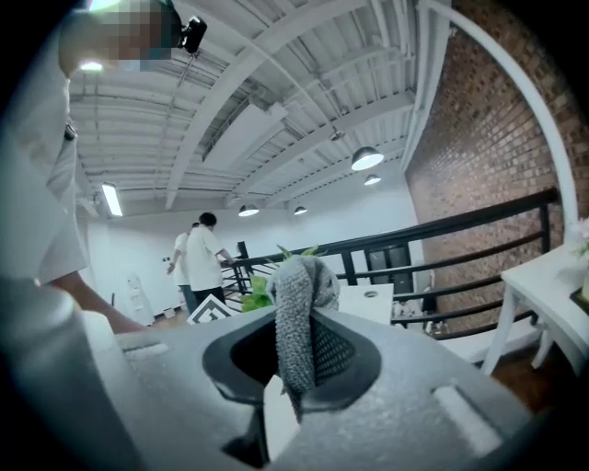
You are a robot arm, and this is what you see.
What depth does the camera see the point at (358,301) at? A rough figure will do. Write numbers in words. fifty-one centimetres
Does the point at (220,116) appear closer to the camera than the point at (264,214) in this picture? yes
Depth estimate for the point at (321,136), please. A rough figure will do. Write numbers in words. two hundred thirty-one centimetres
